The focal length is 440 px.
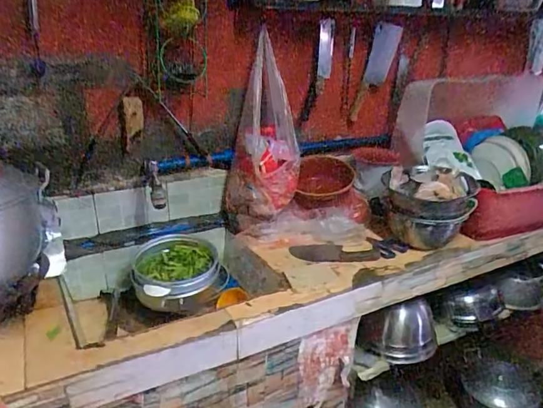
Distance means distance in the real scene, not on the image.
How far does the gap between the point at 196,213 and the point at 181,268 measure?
0.212 metres

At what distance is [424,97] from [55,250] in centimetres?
120.4

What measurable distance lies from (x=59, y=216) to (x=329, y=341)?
2.591ft

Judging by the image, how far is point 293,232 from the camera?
1.370 meters

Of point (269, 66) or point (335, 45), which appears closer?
point (269, 66)

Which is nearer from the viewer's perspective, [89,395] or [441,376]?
[89,395]

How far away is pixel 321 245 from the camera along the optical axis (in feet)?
4.175

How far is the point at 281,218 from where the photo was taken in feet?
4.303

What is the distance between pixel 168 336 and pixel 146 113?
0.592m

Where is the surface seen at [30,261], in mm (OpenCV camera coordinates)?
(-537, 129, 989)

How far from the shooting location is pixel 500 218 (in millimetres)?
1342

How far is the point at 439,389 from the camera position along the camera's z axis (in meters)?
1.655

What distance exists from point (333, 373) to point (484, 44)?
4.973 feet

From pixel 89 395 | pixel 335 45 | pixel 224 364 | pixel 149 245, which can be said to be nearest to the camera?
pixel 89 395

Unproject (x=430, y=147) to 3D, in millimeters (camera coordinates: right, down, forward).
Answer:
(579, -204, 1619)

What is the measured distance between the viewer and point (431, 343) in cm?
134.4

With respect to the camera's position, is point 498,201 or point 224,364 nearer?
point 224,364

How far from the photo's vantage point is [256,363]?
104.0cm

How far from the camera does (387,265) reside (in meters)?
1.211

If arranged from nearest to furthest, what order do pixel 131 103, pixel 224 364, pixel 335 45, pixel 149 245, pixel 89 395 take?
pixel 89 395, pixel 224 364, pixel 131 103, pixel 149 245, pixel 335 45

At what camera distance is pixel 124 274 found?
120.9cm

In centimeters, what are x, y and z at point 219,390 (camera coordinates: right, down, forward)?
(-12.0, 42.7, 101.7)

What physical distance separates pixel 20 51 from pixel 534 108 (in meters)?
1.825
